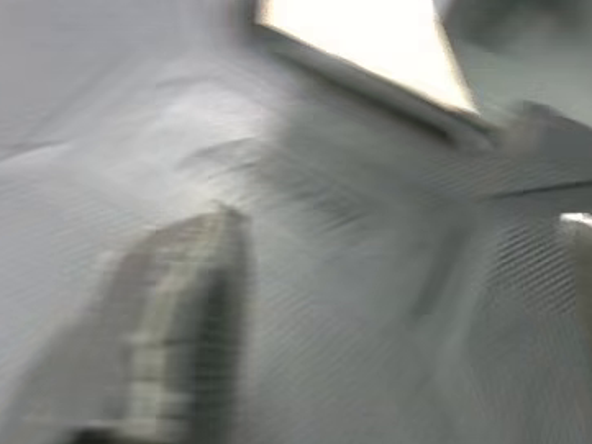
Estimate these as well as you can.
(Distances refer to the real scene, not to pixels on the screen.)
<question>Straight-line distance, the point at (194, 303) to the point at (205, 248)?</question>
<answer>It's about 1.1 centimeters.</answer>
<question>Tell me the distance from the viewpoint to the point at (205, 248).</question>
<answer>It's about 7.8 centimeters away.</answer>
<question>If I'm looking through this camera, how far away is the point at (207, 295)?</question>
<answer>About 7.1 centimeters.</answer>
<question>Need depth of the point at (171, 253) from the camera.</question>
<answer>It's about 7.7 centimeters away.</answer>
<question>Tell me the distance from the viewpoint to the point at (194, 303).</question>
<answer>Somewhere near 6.8 centimeters.</answer>
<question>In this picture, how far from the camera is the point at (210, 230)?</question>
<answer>Approximately 8.4 centimeters.</answer>
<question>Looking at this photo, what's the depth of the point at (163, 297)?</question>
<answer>It's about 6.8 centimeters away.</answer>
